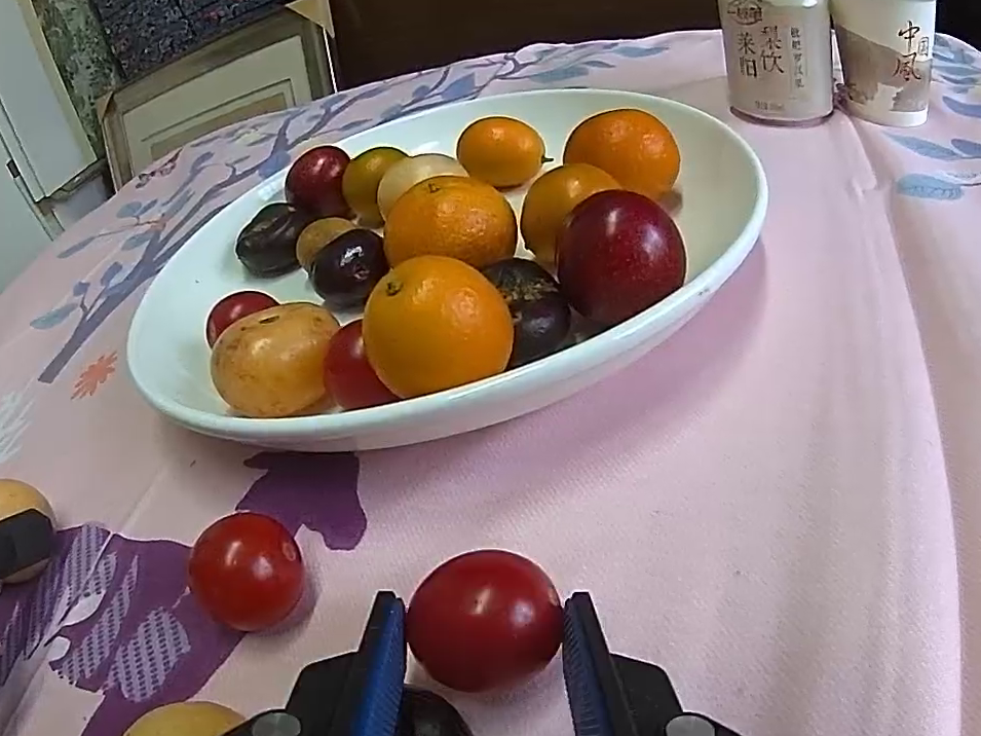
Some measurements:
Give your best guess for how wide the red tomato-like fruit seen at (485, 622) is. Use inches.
Approximately 1.2 in
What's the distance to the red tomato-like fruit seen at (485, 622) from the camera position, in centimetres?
Approximately 11.3 cm
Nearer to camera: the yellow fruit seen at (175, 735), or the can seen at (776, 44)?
The yellow fruit
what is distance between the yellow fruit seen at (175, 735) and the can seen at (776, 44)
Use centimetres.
Approximately 38.3 cm
